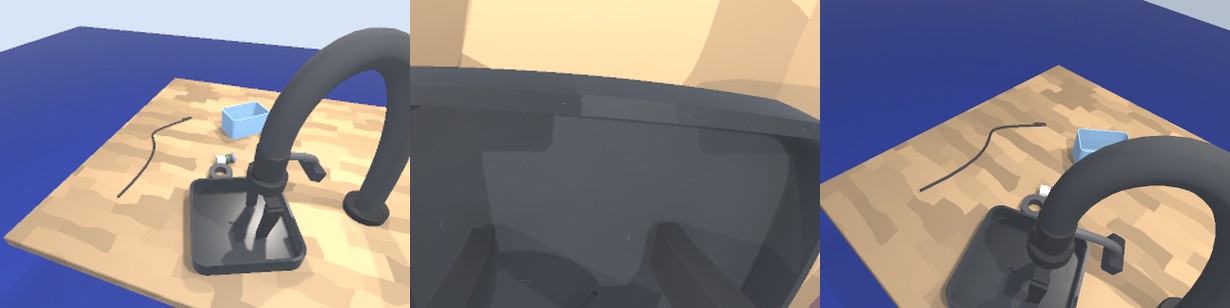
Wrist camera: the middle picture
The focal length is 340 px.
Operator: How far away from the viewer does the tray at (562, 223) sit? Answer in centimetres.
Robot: Approximately 14.0 centimetres.
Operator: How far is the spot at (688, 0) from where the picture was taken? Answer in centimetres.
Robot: I'd estimate 11.7 centimetres.
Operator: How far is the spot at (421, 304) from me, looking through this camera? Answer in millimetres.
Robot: Approximately 148 millimetres.
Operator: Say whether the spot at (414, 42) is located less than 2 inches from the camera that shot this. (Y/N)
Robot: N
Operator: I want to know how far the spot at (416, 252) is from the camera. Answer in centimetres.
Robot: Somewhere near 13.4 centimetres.
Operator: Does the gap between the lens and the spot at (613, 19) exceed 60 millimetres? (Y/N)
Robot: Y
